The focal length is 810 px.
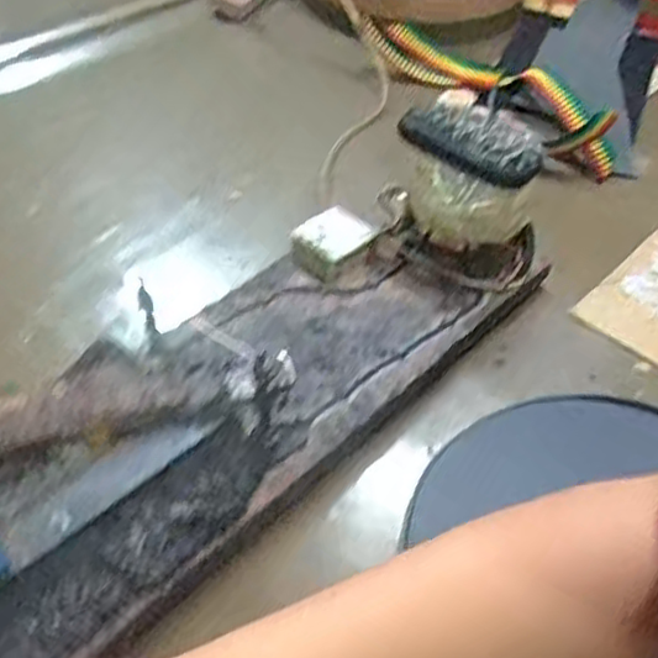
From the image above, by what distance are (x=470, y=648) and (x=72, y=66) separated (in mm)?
821

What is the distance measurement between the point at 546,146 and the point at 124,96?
45.7 centimetres

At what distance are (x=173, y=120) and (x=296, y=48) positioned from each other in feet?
0.497

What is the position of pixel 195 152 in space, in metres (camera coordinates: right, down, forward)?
(-0.137, -0.184, 0.899)

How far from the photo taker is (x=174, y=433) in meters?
0.446

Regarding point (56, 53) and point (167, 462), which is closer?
point (167, 462)

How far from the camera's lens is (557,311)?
0.600 m

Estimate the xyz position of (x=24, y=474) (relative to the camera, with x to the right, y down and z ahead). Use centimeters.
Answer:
(-16.0, 7.9, 45.2)

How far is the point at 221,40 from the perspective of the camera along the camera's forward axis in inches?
35.78

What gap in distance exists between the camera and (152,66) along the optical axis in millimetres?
921

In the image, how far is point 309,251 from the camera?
1.927 feet

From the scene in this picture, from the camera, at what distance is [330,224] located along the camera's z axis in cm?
59.8

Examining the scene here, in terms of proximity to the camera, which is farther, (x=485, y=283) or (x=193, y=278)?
(x=193, y=278)

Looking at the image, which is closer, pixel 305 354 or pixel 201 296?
pixel 305 354

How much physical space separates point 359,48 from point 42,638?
0.650 meters

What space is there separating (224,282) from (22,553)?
462mm

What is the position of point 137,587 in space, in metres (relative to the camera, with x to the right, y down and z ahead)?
(-0.093, 0.127, 0.405)

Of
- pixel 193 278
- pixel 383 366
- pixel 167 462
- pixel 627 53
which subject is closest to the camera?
pixel 167 462

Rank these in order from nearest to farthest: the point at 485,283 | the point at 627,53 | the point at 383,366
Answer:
the point at 383,366 < the point at 485,283 < the point at 627,53

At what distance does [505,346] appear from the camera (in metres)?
0.575

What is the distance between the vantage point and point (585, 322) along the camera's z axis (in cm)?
58.7

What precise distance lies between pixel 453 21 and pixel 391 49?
0.098 m

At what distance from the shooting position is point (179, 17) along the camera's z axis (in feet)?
3.042
